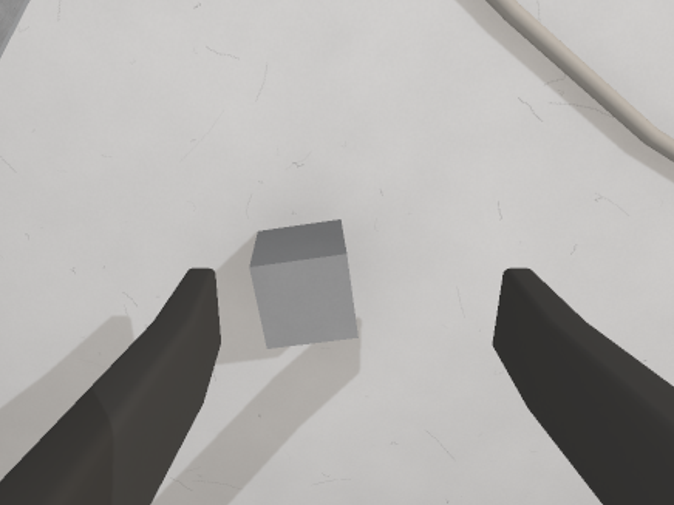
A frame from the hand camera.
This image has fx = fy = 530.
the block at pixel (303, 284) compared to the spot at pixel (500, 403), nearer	block at pixel (303, 284)
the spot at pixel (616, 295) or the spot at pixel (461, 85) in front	spot at pixel (461, 85)
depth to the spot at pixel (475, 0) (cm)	13.4
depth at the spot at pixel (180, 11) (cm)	13.0
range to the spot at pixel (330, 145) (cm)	14.7
